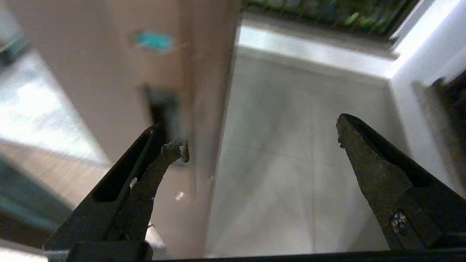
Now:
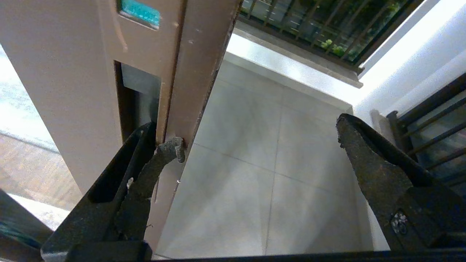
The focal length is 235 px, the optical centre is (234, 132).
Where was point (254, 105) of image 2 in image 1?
[282, 96]
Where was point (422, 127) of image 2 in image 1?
out of view
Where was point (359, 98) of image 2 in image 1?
[396, 71]
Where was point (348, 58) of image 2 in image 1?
[378, 30]
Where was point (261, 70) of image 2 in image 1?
[285, 59]
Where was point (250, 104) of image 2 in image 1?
[279, 96]
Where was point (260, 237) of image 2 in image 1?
[306, 227]
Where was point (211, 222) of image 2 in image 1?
[255, 216]
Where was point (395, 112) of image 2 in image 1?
[442, 79]
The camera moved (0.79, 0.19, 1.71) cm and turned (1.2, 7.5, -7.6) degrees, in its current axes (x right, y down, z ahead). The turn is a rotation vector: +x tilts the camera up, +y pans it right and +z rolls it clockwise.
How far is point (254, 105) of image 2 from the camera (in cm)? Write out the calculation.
Match in image 1: (282, 96)
Lens distortion: small
Without the rotation = (282, 96) rotated by (-1.2, -7.5, 7.6) degrees = (255, 106)
Disparity in x = 255 - 254 = 1 px, too small to triangulate
Estimated depth ≈ 144.9 cm
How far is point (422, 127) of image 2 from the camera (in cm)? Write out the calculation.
Match in image 1: out of view, so can't triangulate
Estimated depth ≈ 122.9 cm
